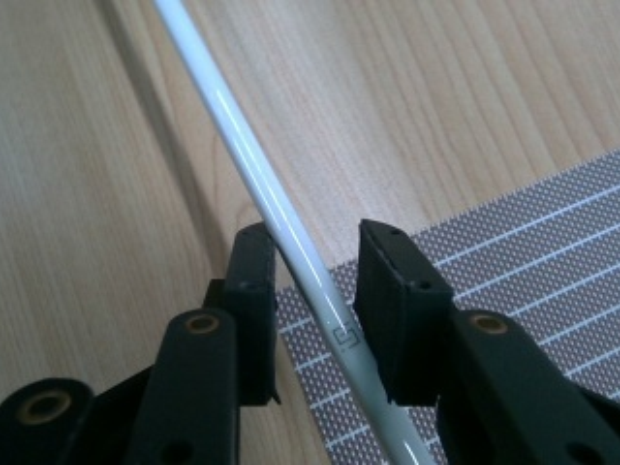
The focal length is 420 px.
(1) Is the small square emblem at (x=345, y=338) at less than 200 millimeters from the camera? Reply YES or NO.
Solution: YES
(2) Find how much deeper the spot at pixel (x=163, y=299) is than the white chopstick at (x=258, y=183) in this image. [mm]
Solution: About 38 millimeters.
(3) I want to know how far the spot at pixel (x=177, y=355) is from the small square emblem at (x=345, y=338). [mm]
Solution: It comes to 39 millimeters.
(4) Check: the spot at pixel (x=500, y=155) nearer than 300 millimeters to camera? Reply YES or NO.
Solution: YES
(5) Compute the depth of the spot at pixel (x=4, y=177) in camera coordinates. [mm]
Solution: Roughly 128 millimeters from the viewpoint.
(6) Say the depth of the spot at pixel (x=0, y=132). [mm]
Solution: I'd estimate 130 millimeters.
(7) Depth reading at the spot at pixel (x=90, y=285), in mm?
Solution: Estimated at 128 millimeters.
